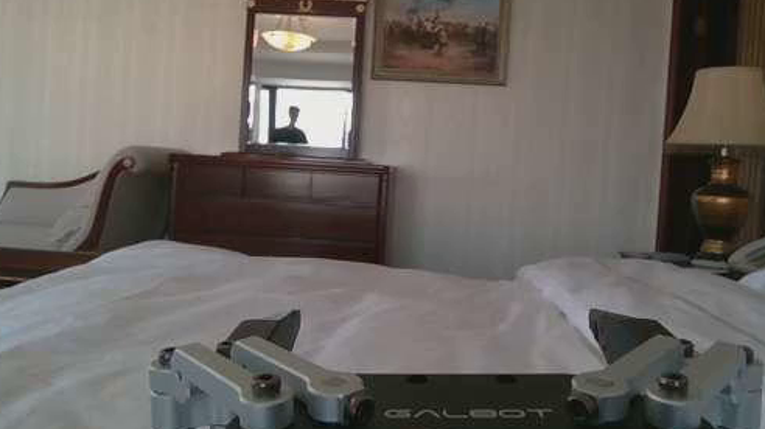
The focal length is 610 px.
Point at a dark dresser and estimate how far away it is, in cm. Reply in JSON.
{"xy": [254, 204], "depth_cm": 313.4}
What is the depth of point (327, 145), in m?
3.557
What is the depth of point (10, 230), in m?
3.203
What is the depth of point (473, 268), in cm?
356.6
